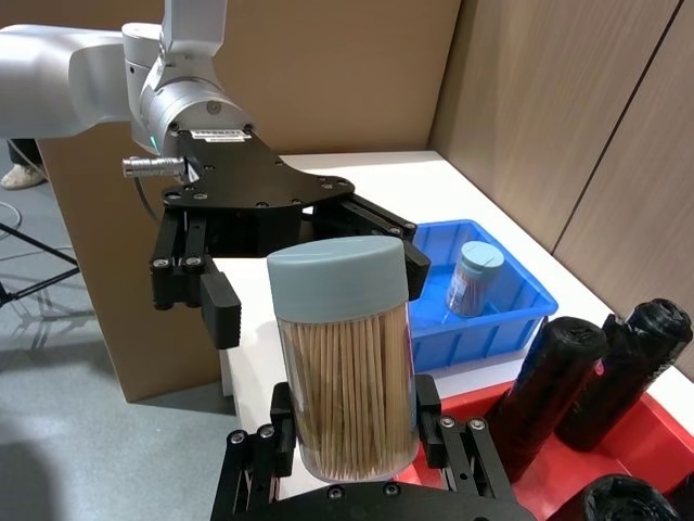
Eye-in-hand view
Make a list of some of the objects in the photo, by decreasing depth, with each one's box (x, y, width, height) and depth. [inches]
blue plastic bin: [410, 220, 148, 151]; 19.6 in
red plastic bin: [398, 383, 296, 138]; 14.2 in
black plastic bag roll: [556, 298, 136, 152]; 12.3 in
black plastic bag roll: [487, 317, 119, 165]; 10.9 in

